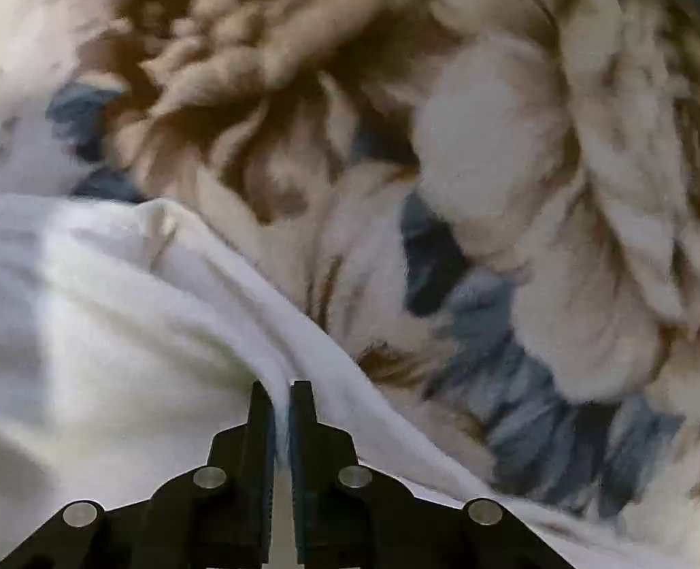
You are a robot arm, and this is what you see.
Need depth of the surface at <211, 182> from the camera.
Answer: The camera is 12.4 cm from the surface at <211, 182>.
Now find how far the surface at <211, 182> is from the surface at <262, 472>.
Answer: About 8.8 cm.
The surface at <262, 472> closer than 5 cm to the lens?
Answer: No.
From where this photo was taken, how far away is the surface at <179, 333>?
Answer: Approximately 11.5 cm.
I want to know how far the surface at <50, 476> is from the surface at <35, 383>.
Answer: About 4.1 cm, straight-line.
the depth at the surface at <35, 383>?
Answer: Somewhere near 12.2 cm.
